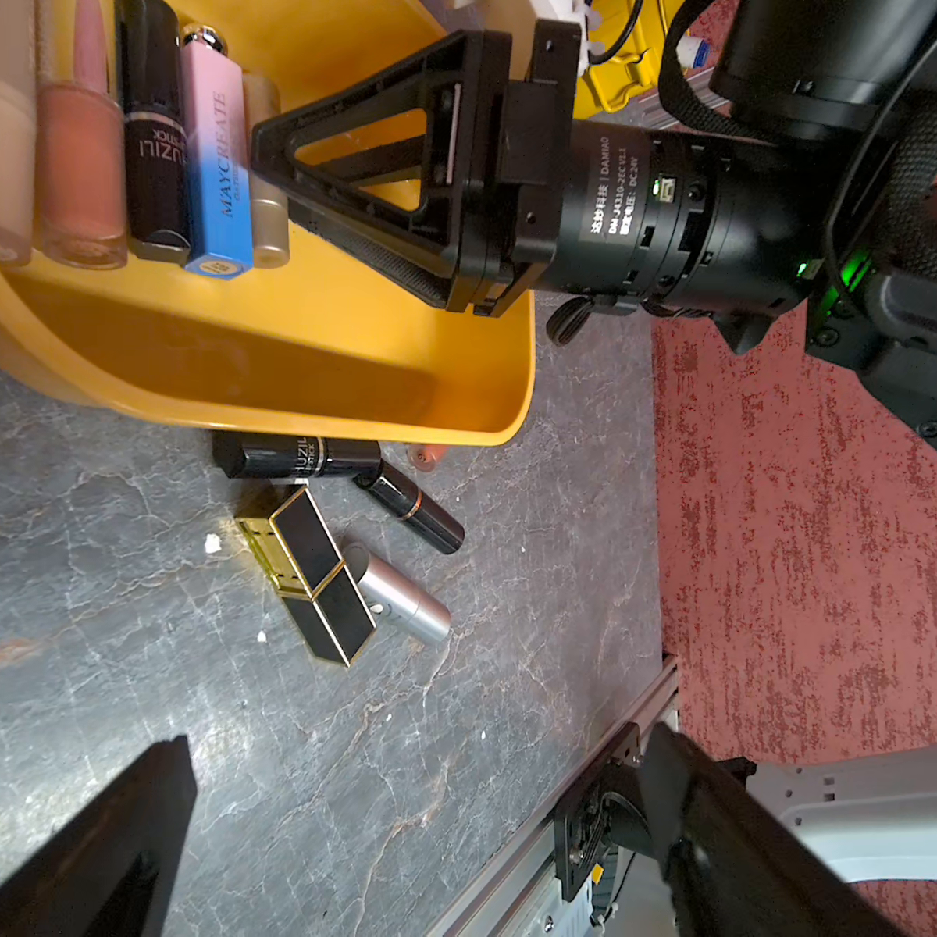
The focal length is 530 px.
Q1. distance left right from fingers to the pink-to-blue square lipstick located at (217,162)? Use a full sentence.
A1. With respect to the gripper tips, the lateral displacement of the pink-to-blue square lipstick located at (217,162) is 3 inches to the left.

Q2. What's the vertical misalignment between the gripper heading and the pink-to-blue square lipstick located at (217,162), seen in the wrist cam? Use a full sentence.
A2. In the gripper frame, the vertical correction needed to align with the pink-to-blue square lipstick located at (217,162) is 4 inches up.

Q3. How far does the pink-to-blue square lipstick located at (217,162) lie from the point of view of this shot? Use a full sentence.
A3. The depth of the pink-to-blue square lipstick located at (217,162) is 7 inches.

